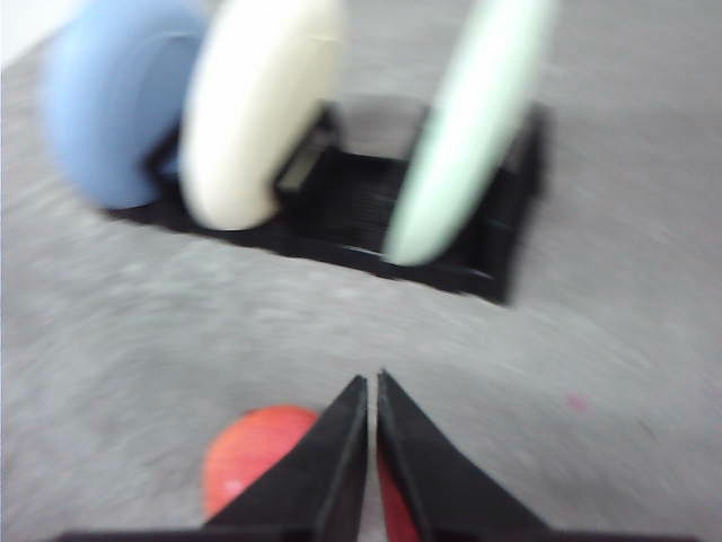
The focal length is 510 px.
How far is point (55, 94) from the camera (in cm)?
33.9
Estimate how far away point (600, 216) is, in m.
0.381
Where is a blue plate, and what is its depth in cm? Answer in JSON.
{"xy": [119, 67], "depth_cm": 35.4}
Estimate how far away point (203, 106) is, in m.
0.294
